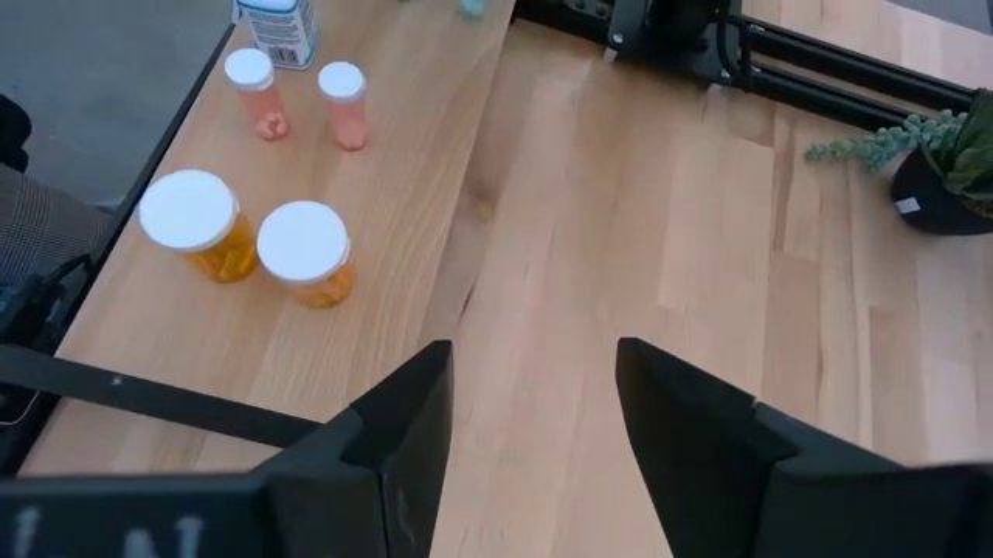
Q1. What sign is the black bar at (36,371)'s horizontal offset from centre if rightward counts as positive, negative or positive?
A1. negative

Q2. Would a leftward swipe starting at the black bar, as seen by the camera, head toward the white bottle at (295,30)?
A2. no

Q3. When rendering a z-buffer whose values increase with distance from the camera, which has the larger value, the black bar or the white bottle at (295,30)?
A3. the white bottle

